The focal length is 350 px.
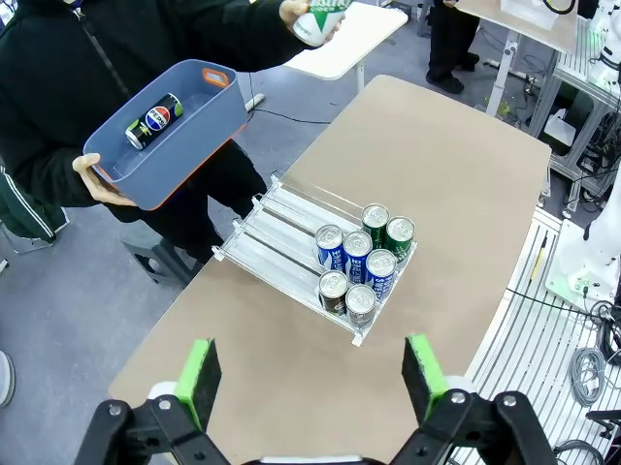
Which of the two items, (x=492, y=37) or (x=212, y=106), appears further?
(x=492, y=37)

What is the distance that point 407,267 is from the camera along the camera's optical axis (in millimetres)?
719

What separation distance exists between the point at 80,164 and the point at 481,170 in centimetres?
89.6

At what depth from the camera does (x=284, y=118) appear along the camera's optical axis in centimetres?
229.6

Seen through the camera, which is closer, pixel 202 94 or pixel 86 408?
pixel 202 94

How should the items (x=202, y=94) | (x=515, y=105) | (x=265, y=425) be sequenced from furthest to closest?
(x=515, y=105), (x=202, y=94), (x=265, y=425)

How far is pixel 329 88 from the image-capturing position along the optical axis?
7.798 feet

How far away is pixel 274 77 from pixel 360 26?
1436 mm

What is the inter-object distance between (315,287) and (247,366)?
8.45 inches

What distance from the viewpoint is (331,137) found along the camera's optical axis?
36.26 inches

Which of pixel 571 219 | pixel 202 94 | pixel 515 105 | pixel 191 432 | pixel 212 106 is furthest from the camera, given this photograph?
pixel 515 105

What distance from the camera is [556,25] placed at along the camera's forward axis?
1195 mm

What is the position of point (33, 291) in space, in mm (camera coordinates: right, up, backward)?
(-1907, -390, -1821)

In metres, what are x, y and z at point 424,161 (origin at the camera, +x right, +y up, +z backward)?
(0.287, 0.186, -0.848)

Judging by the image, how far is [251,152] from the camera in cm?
218.3

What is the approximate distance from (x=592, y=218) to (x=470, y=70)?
4.846ft

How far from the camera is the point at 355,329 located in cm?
64.8

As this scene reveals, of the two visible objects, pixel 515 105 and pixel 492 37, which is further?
pixel 492 37

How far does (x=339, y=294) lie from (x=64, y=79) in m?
0.649

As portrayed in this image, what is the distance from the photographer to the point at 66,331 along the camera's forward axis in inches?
65.24

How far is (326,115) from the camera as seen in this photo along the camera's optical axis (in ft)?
7.367

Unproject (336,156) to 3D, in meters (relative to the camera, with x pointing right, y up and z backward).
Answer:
(0.062, 0.201, -0.885)

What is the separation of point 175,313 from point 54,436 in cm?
161.9
